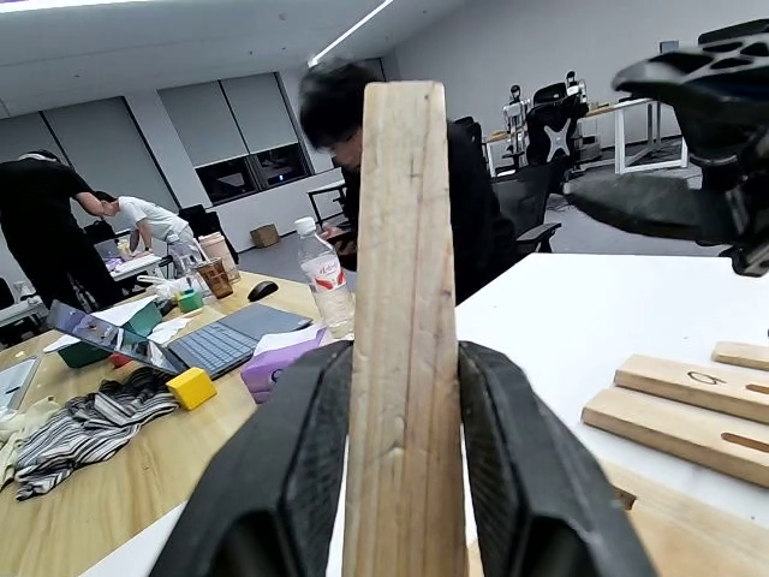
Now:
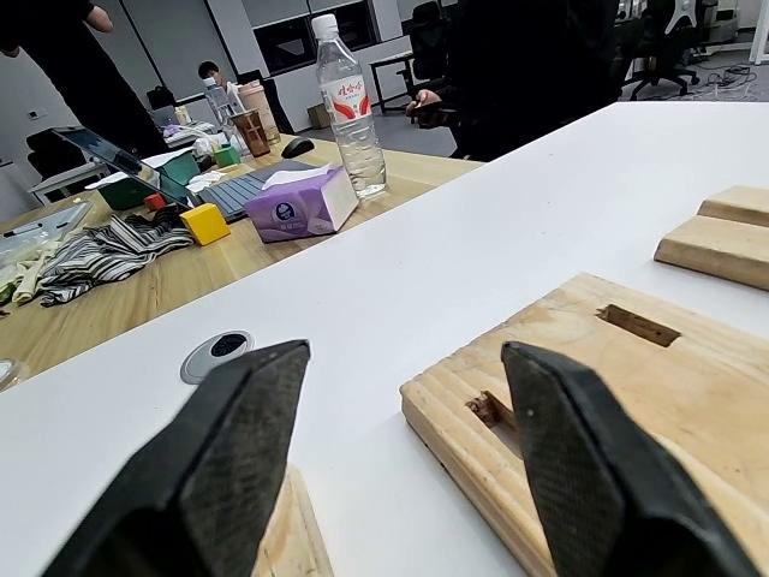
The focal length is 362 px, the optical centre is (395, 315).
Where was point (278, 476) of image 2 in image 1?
on the gripper
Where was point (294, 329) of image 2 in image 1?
hidden
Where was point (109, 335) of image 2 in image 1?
[116, 537]
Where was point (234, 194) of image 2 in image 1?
[210, 346]
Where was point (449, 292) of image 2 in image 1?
hidden
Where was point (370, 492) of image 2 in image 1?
out of view
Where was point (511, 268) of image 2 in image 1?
hidden
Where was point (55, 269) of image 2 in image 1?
[36, 459]
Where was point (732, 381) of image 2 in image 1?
[677, 536]
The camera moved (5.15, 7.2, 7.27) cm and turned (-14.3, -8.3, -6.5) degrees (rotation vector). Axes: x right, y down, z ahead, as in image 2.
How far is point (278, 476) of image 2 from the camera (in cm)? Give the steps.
In image 1: it moves with the camera, so can't triangulate
Depth by eye ≈ 8.1 cm
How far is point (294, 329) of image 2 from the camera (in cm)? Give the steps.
In image 1: hidden, so can't triangulate
Depth by eye ≈ 29.1 cm
